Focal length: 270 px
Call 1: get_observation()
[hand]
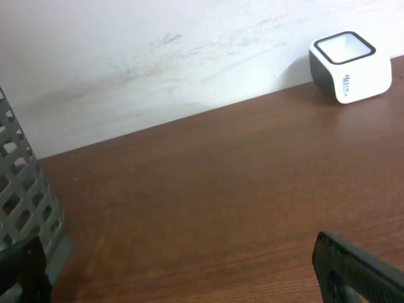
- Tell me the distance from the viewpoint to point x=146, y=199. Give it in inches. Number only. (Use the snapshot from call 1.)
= 16.0
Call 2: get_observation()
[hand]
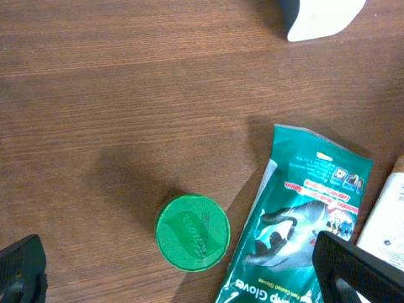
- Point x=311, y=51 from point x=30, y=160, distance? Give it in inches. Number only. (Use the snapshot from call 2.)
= 15.4
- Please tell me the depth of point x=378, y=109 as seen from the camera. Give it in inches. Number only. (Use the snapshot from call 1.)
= 17.2
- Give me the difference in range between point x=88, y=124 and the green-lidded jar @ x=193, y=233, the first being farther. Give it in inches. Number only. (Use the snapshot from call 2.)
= 3.0
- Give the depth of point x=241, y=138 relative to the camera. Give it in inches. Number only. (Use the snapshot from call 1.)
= 18.9
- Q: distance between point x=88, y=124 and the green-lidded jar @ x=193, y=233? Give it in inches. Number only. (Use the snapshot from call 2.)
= 7.2
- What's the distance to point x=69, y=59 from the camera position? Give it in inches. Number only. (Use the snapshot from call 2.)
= 12.9
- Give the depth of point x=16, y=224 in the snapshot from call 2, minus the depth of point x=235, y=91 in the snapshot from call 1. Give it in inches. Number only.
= -12.5
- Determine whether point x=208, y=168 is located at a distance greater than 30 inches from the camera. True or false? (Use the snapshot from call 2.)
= false
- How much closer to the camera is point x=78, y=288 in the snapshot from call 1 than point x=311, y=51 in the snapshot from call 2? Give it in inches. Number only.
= 3.6
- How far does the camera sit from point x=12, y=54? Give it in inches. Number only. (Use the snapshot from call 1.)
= 21.5
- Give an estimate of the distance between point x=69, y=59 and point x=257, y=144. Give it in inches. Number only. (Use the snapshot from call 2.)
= 10.2
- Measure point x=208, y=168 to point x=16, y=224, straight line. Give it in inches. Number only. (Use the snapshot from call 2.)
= 8.9
